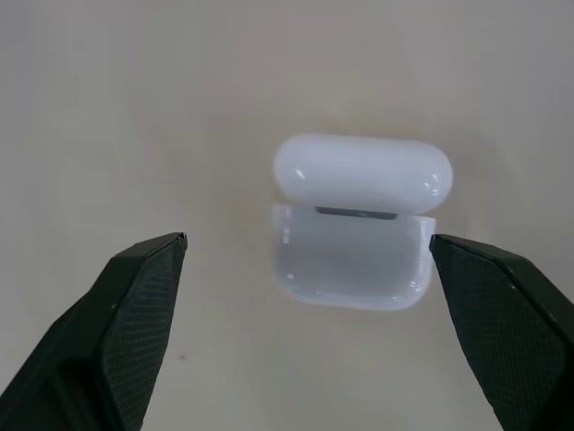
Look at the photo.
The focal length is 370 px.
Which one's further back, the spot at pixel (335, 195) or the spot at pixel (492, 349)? the spot at pixel (335, 195)
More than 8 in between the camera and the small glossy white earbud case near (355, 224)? no
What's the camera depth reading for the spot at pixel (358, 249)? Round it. 4 in
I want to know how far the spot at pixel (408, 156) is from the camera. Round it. 4 in
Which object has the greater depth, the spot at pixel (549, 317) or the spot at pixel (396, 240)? the spot at pixel (396, 240)
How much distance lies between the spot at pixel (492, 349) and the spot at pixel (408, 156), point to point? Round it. 2 in
